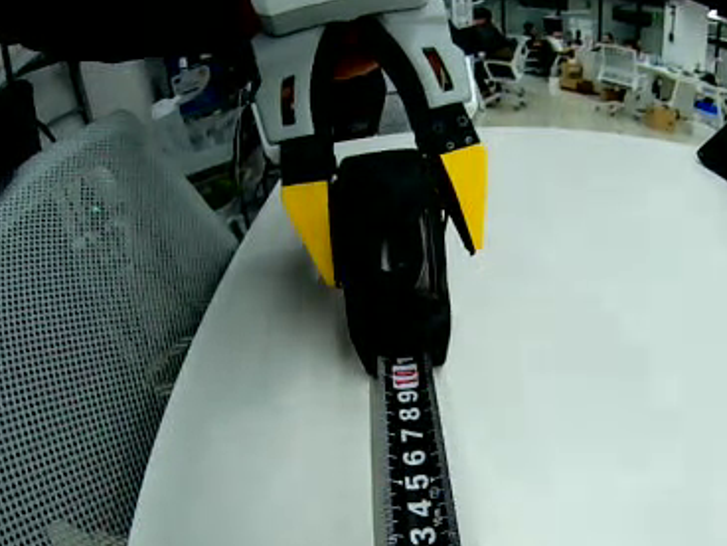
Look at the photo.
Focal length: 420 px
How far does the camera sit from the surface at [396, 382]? The camera is 16.6 cm from the surface at [396, 382].
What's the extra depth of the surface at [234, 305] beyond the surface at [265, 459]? Roughly 10.3 cm farther from the camera.
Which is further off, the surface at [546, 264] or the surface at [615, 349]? The surface at [546, 264] lies farther out.
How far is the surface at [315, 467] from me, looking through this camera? Approximately 14.6 cm.
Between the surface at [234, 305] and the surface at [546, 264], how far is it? My estimate is 19.7 cm.
